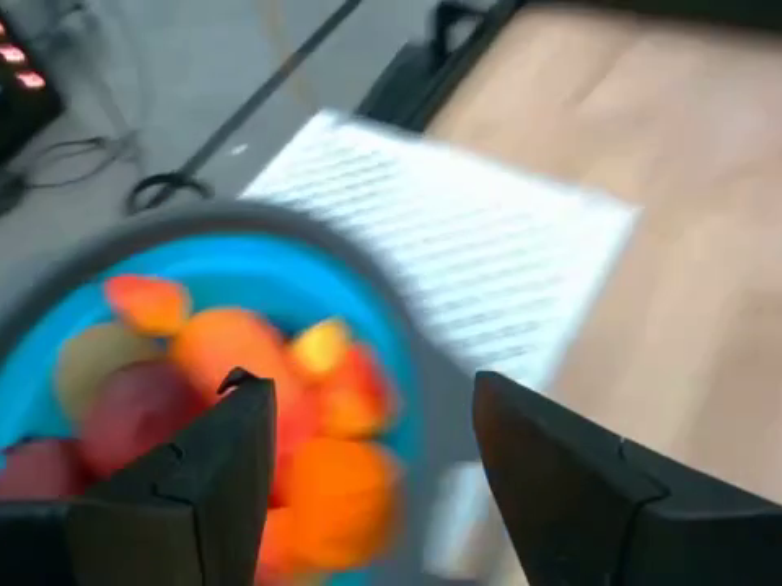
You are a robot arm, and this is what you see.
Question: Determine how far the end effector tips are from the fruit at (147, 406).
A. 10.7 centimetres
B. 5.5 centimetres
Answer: A. 10.7 centimetres

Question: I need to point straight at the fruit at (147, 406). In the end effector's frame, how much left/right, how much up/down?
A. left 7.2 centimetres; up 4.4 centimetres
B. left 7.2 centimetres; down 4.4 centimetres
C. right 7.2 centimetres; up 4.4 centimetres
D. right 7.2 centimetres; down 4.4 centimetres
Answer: B. left 7.2 centimetres; down 4.4 centimetres

